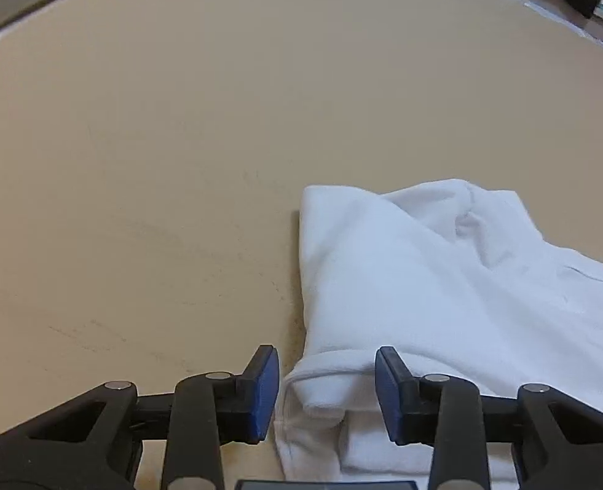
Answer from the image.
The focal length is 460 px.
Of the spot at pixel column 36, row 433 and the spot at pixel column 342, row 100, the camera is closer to the spot at pixel column 36, row 433.
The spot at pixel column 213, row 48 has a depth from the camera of 42 cm.
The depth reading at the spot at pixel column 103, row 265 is 23 cm.
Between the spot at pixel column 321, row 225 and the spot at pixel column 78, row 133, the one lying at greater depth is the spot at pixel column 78, row 133.
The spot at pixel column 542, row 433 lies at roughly 7 cm from the camera.
